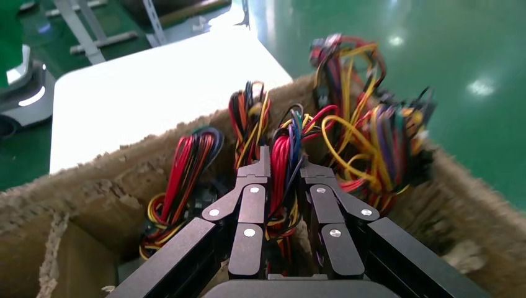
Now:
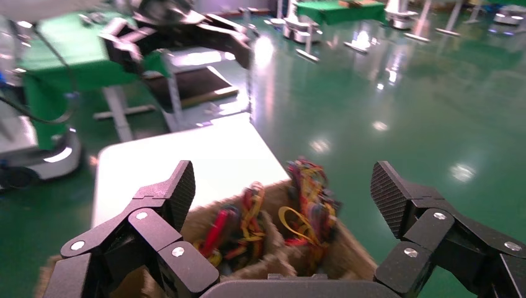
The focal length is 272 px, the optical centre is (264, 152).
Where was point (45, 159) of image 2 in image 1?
[19, 103]
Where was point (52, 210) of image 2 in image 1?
[41, 157]
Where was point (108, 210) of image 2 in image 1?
[67, 153]
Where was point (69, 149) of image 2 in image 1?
[42, 89]
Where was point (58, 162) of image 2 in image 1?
[33, 104]
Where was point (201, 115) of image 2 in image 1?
[189, 32]
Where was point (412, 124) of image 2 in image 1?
[441, 28]
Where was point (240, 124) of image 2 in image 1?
[234, 30]
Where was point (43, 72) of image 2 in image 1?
out of view
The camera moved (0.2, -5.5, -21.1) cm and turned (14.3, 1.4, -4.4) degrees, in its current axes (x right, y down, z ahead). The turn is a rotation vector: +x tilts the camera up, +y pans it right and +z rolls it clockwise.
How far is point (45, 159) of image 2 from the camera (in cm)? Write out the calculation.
Same point in image 1: (19, 103)
Lens distortion: small
With the camera's turn undone = (19, 103) rotated by (-14.3, -1.4, 4.4) degrees = (14, 152)
Parallax in x = 14 - 45 = -31 px
Pixels from centre = 14 - 264 = -250 px
Depth = (focal length * move right - pixels from centre * move ahead) / parallax = (272 * 0.2 - (-250) * (-21.1)) / (-31) = (54.4 - 5275) / (-31) = -5220.6 / (-31) = 168.4 cm
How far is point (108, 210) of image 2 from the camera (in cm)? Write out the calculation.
Same point in image 1: (67, 153)
Lens distortion: small
With the camera's turn undone = (67, 153) rotated by (-14.3, -1.4, 4.4) degrees = (49, 207)
Parallax in x = 49 - 108 = -59 px
Pixels from centre = 49 - 264 = -215 px
Depth = (focal length * move right - pixels from centre * move ahead) / parallax = (272 * 0.2 - (-215) * (-21.1)) / (-59) = (54.4 - 4536.5) / (-59) = -4482.1 / (-59) = 76.0 cm
